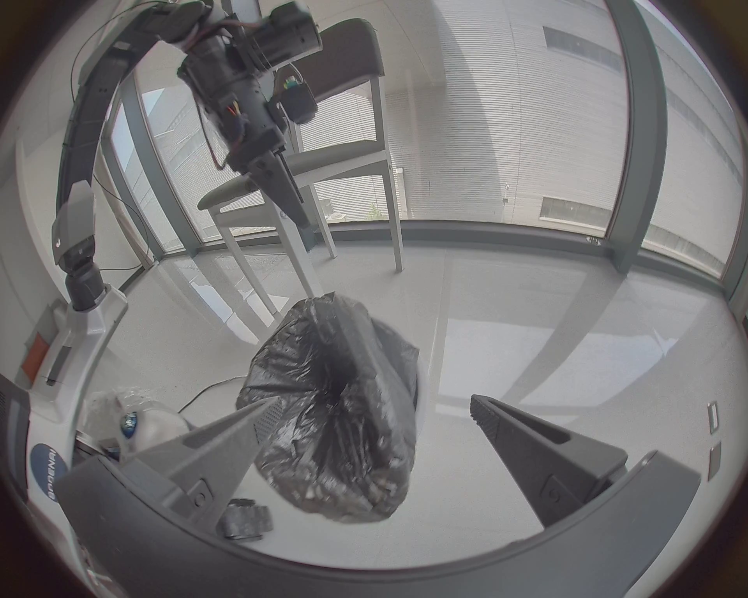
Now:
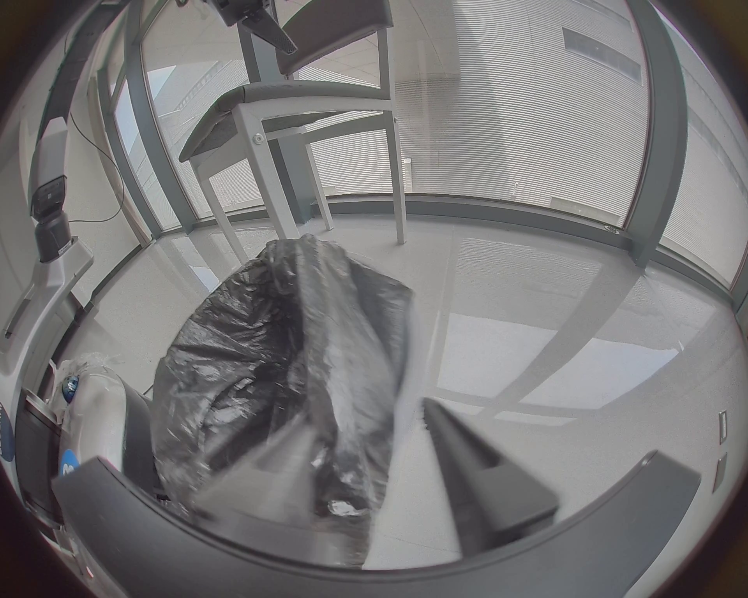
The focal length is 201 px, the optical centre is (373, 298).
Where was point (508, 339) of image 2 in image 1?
[493, 353]
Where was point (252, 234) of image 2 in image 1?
[262, 260]
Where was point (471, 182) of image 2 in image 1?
[460, 207]
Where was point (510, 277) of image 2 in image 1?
[495, 297]
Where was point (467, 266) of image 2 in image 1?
[458, 289]
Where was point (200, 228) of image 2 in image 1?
[205, 252]
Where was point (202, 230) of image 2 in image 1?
[207, 254]
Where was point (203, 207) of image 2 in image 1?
[207, 230]
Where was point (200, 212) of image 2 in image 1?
[203, 235]
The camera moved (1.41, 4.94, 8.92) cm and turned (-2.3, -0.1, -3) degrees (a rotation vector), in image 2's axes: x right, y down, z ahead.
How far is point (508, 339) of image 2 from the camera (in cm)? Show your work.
Same point in image 1: (493, 353)
Lens distortion: too large to triangulate
Estimated depth ≈ 34.9 cm
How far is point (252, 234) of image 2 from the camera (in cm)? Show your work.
Same point in image 1: (262, 260)
Lens distortion: too large to triangulate
Estimated depth ≈ 93.0 cm
